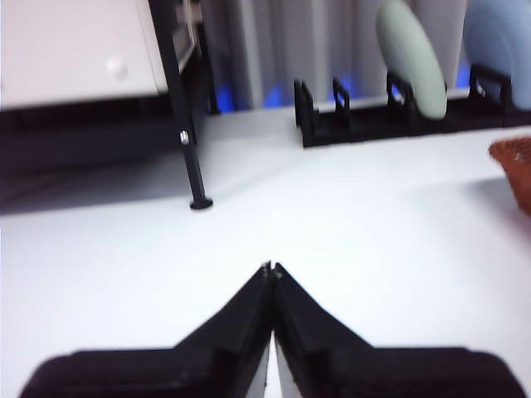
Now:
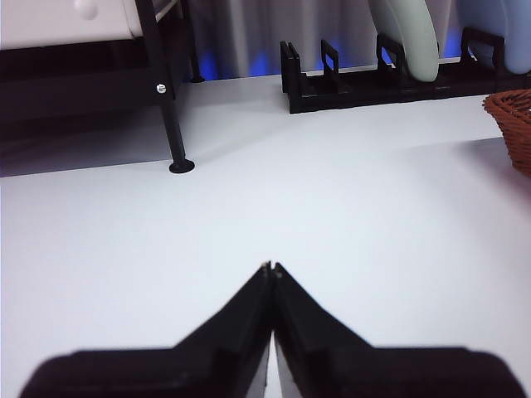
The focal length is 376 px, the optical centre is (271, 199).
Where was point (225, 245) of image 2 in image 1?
hidden
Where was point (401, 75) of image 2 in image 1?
[410, 113]
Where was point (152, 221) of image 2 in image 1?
[174, 260]
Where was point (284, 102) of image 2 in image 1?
[298, 136]
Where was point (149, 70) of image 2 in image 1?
[173, 121]
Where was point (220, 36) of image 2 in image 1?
[236, 72]
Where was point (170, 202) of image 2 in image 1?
[190, 241]
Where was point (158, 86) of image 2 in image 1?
[182, 135]
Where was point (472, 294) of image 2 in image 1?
[475, 341]
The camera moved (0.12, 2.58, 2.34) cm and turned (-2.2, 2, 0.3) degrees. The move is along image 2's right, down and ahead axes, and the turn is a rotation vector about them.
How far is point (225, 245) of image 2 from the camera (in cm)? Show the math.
Match in image 1: hidden, so can't triangulate
Depth ≈ 31.0 cm
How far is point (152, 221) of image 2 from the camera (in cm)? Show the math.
Match in image 1: (174, 260)
Lens distortion: small
Corrected for the turn = (174, 260) rotated by (2.2, -2, -0.3) degrees = (161, 246)
Parallax in y = 246 - 221 = 25 px
Pixels from centre = 246 - 199 = 47 px
Depth = (focal length · move down - pixels from centre · move ahead) / parallax = (376 · 2.58 - 47 · 2.34) / 25 = (970.08 - 109.98) / 25 = 860.1 / 25 = 34.4 cm
